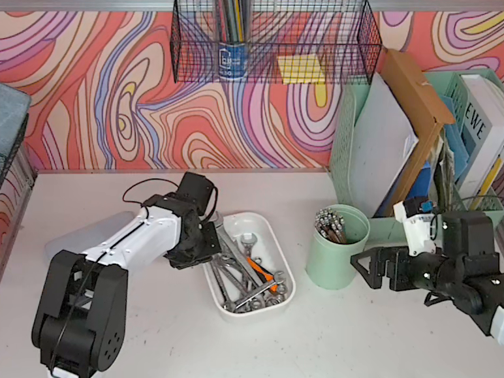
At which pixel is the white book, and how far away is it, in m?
(502, 123), 0.946 m
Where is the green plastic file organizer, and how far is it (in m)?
(433, 140), 0.943 m
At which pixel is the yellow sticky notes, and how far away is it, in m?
(304, 69), 0.933 m
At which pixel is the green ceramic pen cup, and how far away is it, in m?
(339, 232), 0.896 m
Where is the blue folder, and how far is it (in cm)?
(420, 189), 97.1 cm
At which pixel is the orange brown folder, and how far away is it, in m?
(427, 112), 0.855 m
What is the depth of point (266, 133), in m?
1.187
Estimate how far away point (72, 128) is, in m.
1.168
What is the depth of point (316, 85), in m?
1.087
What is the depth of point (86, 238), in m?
1.098
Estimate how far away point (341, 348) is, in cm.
93.0
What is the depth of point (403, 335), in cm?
94.6
